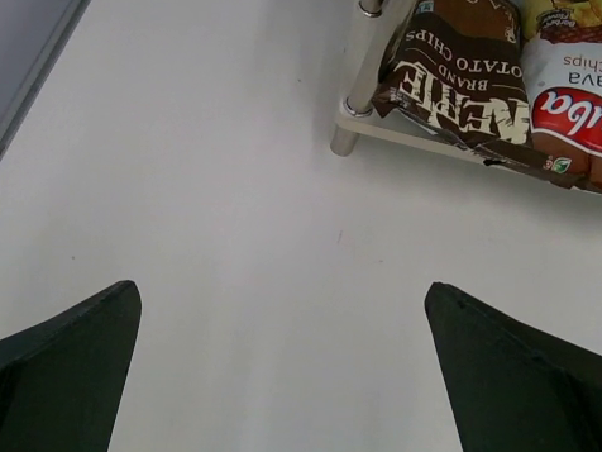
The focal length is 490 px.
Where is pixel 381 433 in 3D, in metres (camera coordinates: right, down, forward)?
(0.066, 0.171, 0.404)

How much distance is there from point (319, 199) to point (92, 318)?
1.328ft

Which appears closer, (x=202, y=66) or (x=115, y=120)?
(x=115, y=120)

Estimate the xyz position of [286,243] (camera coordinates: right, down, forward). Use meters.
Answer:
(-0.014, 0.017, 0.474)

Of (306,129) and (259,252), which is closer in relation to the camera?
(259,252)

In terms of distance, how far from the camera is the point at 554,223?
0.554 metres

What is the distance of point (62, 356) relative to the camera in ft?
0.315

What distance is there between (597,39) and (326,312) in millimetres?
375

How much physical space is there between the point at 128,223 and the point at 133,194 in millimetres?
32

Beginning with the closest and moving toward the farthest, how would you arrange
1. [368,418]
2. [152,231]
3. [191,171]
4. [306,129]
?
1. [368,418]
2. [152,231]
3. [191,171]
4. [306,129]

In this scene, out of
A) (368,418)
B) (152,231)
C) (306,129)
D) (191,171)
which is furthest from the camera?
(306,129)

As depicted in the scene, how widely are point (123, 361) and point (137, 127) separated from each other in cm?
41.8

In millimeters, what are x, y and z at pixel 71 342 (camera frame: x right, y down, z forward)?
(-47, 24, 100)

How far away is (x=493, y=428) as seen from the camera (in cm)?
10.4

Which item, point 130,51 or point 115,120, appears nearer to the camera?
point 115,120

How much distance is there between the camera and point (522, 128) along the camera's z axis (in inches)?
17.71

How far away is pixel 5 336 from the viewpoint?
1.257ft

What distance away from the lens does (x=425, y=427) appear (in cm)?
41.4

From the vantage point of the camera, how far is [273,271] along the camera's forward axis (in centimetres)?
45.7

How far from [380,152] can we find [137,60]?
11.53 inches

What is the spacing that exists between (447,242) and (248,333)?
0.229m

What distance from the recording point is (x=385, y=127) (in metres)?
0.486

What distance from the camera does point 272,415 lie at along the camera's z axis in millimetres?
395
